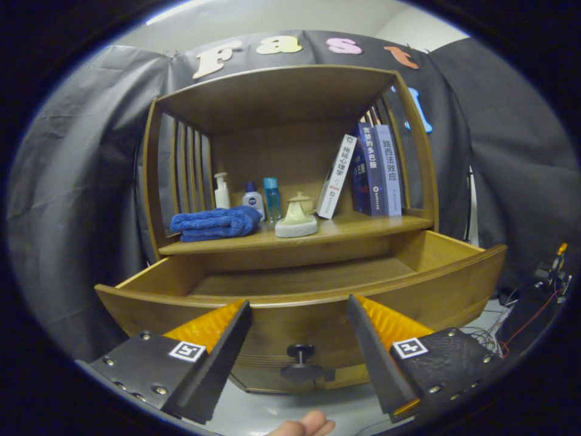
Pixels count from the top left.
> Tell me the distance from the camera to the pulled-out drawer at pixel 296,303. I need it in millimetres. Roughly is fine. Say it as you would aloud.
One hundred forty-three millimetres.
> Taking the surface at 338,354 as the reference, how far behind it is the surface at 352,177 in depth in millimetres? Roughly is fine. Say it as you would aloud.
Four hundred twenty-five millimetres.
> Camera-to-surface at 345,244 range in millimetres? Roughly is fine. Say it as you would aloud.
Four hundred sixty-five millimetres.
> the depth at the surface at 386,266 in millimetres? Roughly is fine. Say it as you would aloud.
Three hundred ninety-seven millimetres.
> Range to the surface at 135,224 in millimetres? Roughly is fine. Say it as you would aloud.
Six hundred twenty millimetres.
